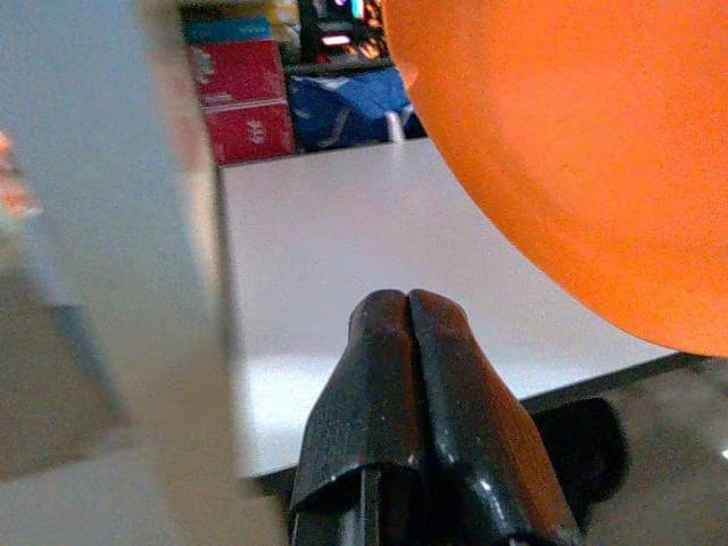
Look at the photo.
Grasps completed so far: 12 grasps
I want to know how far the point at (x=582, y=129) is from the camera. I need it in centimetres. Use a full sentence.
The estimated depth of the point at (x=582, y=129) from the camera is 16.8 cm.

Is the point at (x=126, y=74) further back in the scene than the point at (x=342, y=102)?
no

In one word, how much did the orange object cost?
Unknown

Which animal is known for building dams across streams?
The beaver

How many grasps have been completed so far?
12 grasps

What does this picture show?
It shows a dark gripper above a white table, with a big orange object close to the camera and red boxes in the background.

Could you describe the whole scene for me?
A dark, closed gripper points out over a white tabletop, with a large smooth orange object filling the upper right. A blurry pale shape runs down the left side. Behind the table are red boxes, something blue and crinkled, and a few colorful lights.

